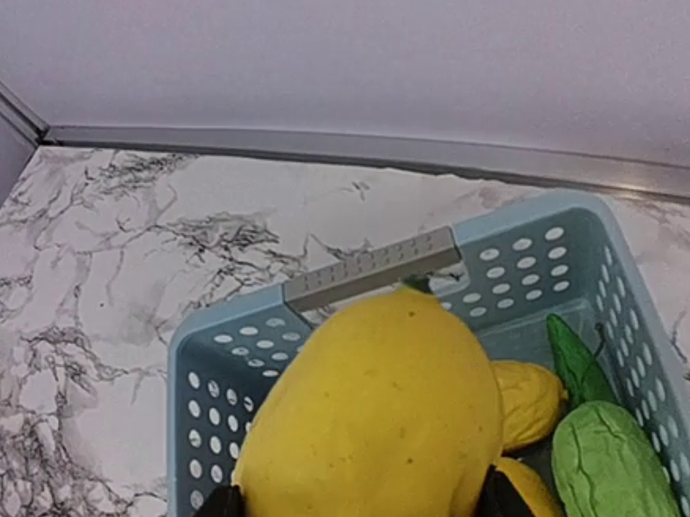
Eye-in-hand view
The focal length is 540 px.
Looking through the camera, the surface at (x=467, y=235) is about 22 cm away.
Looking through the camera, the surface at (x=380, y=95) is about 36 cm away.
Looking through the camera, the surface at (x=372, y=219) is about 35 cm away.
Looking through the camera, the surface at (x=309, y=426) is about 8 cm away.
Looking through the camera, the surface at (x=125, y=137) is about 53 cm away.
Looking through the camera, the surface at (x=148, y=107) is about 50 cm away.
